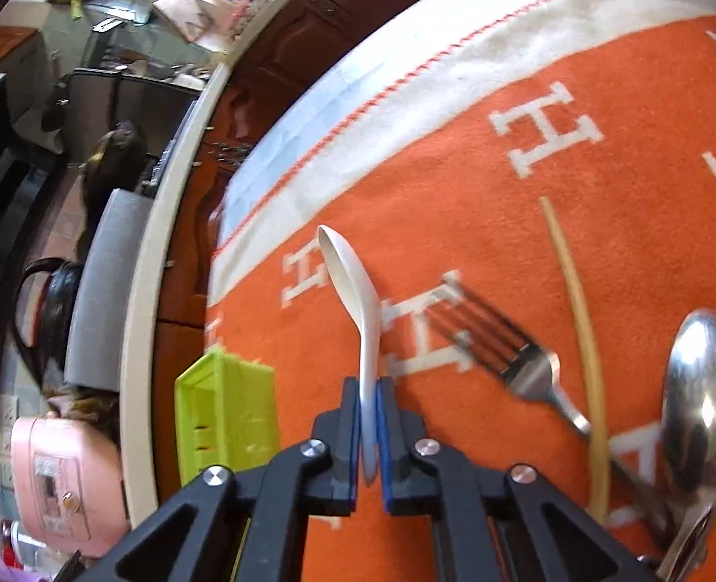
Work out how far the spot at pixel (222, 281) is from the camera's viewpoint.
33.6 cm.
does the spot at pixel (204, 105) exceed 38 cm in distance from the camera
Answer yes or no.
Yes.
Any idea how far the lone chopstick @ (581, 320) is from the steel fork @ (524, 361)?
2.6 cm.
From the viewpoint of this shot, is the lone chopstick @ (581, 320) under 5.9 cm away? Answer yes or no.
No.
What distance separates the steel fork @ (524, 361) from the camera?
10.1 cm.
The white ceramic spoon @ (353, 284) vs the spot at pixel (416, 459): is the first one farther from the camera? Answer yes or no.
Yes.
